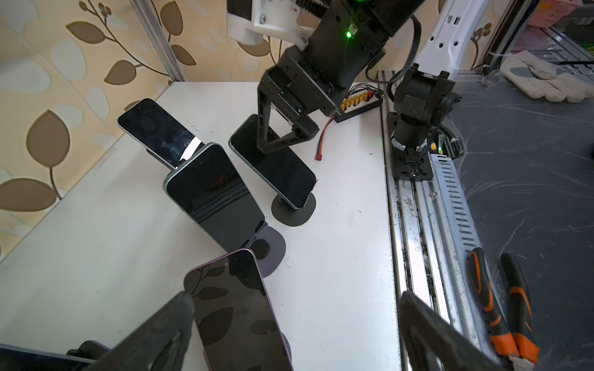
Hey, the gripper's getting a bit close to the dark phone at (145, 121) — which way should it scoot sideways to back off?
Right.
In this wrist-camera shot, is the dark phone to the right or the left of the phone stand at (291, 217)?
Left.
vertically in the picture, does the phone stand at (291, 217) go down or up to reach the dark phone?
Up.
